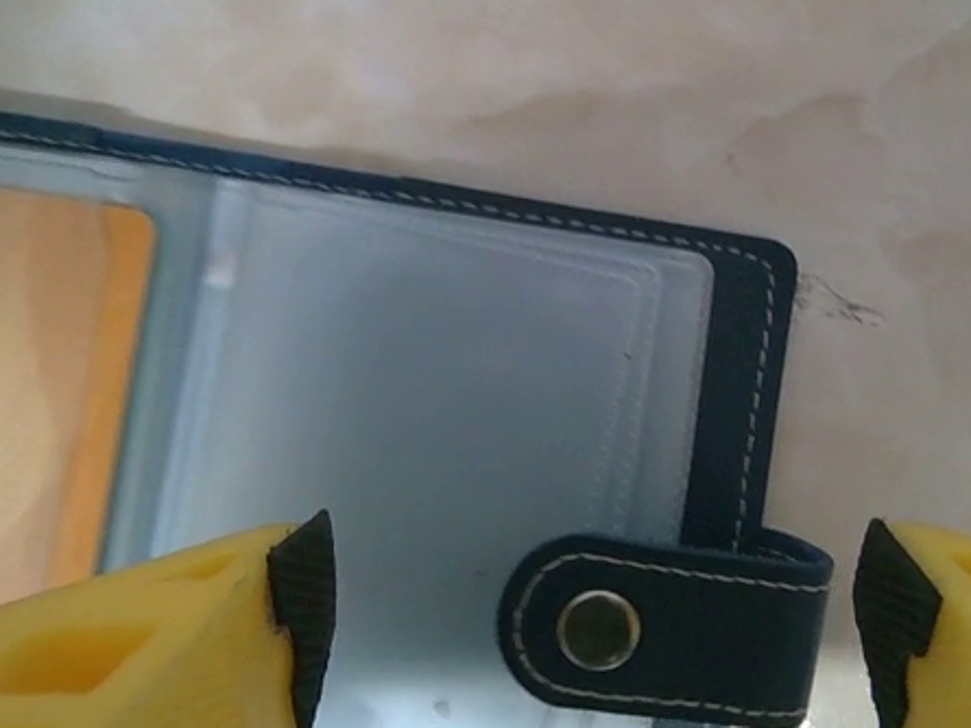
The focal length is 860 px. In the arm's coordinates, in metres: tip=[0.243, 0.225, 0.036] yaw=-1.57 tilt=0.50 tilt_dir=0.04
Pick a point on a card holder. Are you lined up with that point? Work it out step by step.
Card holder: at (518, 391)
Going straight down, the gripper lands at: (596, 534)
Error right in the image ≈ -0.010 m
Error up in the image ≈ 0.016 m
Image right, in the arm's axes = (cos(yaw), sin(yaw)) = (cos(-1.57), sin(-1.57)) = (0.001, -1.000)
Image up, in the arm's axes = (-sin(yaw), cos(yaw)) = (1.000, 0.001)
Move = error right × image right + error up × image up = -0.010 × (0.001, -1.000) + 0.016 × (1.000, 0.001) = (0.016, 0.010) m
New position = tip + move = (0.243, 0.225) + (0.016, 0.010) = (0.259, 0.235) m
Distance to move = √(0.016² + 0.010²) = 0.019 m
Lined up (within 0.02 m)? 0.019 < 0.02, so yes
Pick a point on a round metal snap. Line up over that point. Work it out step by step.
Round metal snap: at (601, 626)
Going straight down, the gripper lands at: (596, 534)
Error right in the image ≈ 0.001 m
Error up in the image ≈ -0.012 m
Image right, in the arm's axes = (cos(yaw), sin(yaw)) = (cos(-1.57), sin(-1.57)) = (0.001, -1.000)
Image up, in the arm's axes = (-sin(yaw), cos(yaw)) = (1.000, 0.001)
Move = error right × image right + error up × image up = 0.001 × (0.001, -1.000) + (-0.012) × (1.000, 0.001) = (-0.012, -0.001) m
New position = tip + move = (0.243, 0.225) + (-0.012, -0.001) = (0.231, 0.224) m
Distance to move = √((-0.012)² + (-0.001)²) = 0.012 m
Lined up already (within 0.02 m)? 0.012 < 0.02, so yes
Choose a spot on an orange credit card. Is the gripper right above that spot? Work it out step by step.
Orange credit card: at (18, 288)
Going straight down, the gripper lands at: (596, 534)
Error right in the image ≈ -0.077 m
Error up in the image ≈ 0.030 m
Image right, in the arm's axes = (cos(yaw), sin(yaw)) = (cos(-1.57), sin(-1.57)) = (0.001, -1.000)
Image up, in the arm's axes = (-sin(yaw), cos(yaw)) = (1.000, 0.001)
Move = error right × image right + error up × image up = -0.077 × (0.001, -1.000) + 0.030 × (1.000, 0.001) = (0.030, 0.077) m
New position = tip + move = (0.243, 0.225) + (0.030, 0.077) = (0.273, 0.302) m
Distance to move = √(0.030² + 0.077²) = 0.083 m
Lined up (within 0.02 m)? 0.083 ≥ 0.02, so no
